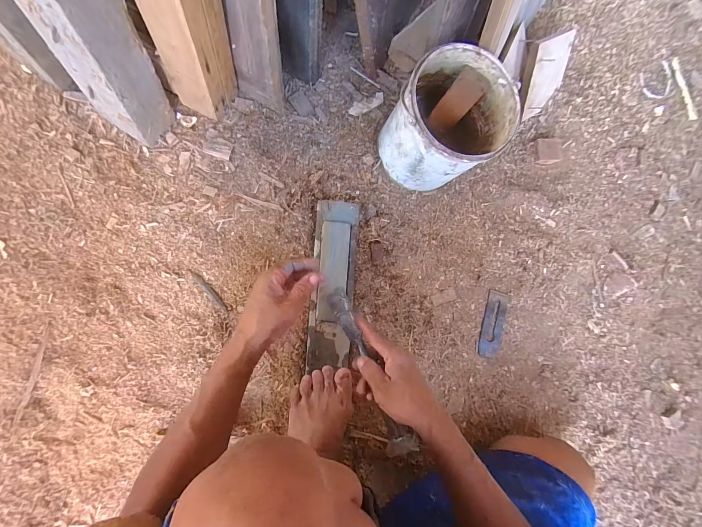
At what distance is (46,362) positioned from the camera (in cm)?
53.4

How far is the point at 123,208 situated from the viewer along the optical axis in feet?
1.832

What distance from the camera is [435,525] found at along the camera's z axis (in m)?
0.439

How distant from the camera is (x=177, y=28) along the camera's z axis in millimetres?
418

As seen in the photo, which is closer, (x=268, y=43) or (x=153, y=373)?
(x=268, y=43)

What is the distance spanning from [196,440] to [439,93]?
0.649 meters

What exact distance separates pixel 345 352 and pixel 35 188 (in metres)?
0.614

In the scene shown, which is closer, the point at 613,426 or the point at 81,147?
the point at 81,147

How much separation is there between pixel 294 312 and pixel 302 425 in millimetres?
240

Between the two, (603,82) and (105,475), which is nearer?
(105,475)

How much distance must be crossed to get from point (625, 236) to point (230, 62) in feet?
2.923

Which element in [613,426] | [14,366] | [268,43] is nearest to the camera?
[268,43]

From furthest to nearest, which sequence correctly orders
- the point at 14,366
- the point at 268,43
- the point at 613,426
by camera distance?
the point at 613,426 > the point at 14,366 > the point at 268,43

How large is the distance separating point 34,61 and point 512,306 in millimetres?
968

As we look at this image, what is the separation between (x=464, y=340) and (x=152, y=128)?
27.88 inches

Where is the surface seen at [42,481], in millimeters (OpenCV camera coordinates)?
(-503, 355, 513)

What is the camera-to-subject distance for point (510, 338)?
0.656m

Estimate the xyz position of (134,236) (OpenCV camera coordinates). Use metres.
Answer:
(-0.387, -0.048, 0.563)

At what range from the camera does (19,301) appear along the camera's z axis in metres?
0.537

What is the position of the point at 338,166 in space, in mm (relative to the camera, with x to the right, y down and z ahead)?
(-24, -191, 619)

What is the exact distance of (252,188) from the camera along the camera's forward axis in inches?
23.38

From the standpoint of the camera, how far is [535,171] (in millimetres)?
689

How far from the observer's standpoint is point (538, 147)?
66.9 centimetres
